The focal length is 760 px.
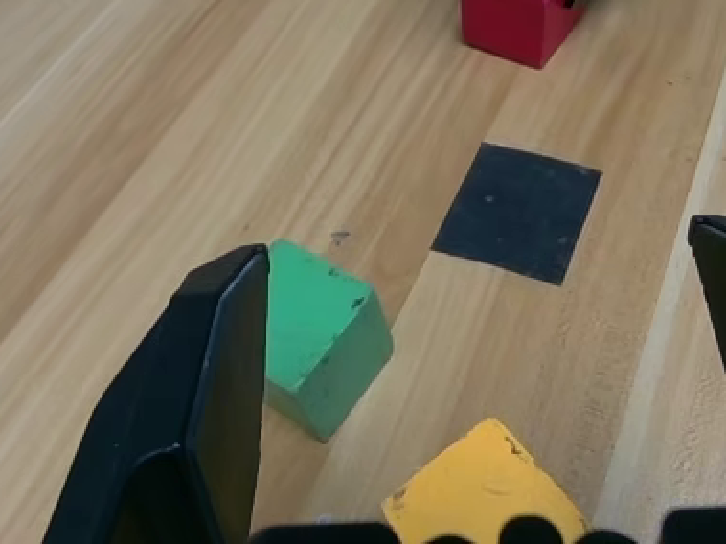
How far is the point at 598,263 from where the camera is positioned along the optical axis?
0.871ft

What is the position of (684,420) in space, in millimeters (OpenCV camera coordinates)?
(98, 45, 230)

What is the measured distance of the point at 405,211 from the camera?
0.293m

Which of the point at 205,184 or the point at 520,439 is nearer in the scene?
the point at 520,439

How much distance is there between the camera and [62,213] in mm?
324

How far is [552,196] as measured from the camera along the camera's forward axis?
11.20 inches

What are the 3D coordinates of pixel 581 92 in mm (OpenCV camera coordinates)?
(91, -75, 310)

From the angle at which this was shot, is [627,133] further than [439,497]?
Yes

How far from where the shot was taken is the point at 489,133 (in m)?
0.308

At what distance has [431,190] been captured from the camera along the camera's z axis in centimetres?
29.7

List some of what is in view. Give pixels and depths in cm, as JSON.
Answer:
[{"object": "yellow block", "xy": [485, 481], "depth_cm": 18.9}, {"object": "green block", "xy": [318, 334], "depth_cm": 22.6}]

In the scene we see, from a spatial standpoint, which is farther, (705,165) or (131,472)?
(705,165)

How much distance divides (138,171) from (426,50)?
0.139 metres

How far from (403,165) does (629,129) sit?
9.1 cm

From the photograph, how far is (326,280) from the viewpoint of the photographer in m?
0.235

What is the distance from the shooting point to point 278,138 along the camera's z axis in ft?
1.073

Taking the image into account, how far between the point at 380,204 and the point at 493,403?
0.309 feet

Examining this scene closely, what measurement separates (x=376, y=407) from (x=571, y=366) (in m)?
0.065
